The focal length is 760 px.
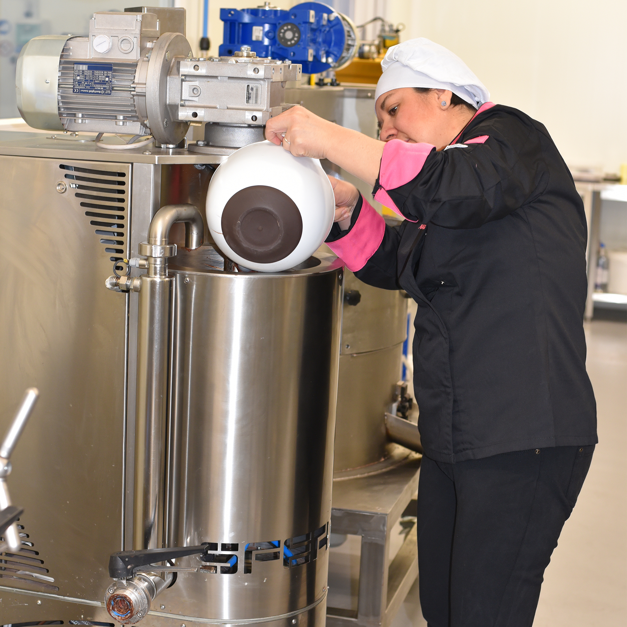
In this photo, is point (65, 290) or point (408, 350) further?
point (408, 350)

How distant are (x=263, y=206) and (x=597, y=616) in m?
1.58

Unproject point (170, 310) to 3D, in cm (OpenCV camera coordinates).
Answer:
(-20, 0, 106)

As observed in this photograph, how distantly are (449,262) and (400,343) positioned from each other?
964 millimetres

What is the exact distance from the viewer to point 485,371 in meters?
1.14

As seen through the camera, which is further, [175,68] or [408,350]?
[408,350]

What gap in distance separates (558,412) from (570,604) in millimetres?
1141

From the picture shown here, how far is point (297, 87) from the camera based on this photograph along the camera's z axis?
2.11 meters

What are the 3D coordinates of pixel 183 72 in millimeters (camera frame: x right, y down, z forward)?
(-189, -351, 1100)

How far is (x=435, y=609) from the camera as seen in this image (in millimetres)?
1361

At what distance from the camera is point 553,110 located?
5.71m

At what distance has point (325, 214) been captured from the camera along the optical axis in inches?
41.6

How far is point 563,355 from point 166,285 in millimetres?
598

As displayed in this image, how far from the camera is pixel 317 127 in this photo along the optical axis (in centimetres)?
104

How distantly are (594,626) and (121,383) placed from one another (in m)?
1.47

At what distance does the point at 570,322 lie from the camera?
1.16 meters

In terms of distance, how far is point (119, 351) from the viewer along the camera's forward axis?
1106mm

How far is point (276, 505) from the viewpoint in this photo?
1.13 m

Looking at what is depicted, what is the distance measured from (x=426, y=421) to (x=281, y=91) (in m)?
0.57

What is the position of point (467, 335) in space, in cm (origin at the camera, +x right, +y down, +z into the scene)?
(23, 3, 114)

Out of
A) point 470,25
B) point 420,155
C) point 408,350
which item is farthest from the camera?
point 470,25

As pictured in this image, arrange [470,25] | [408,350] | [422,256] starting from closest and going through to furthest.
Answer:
[422,256], [408,350], [470,25]

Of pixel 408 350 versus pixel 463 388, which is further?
pixel 408 350
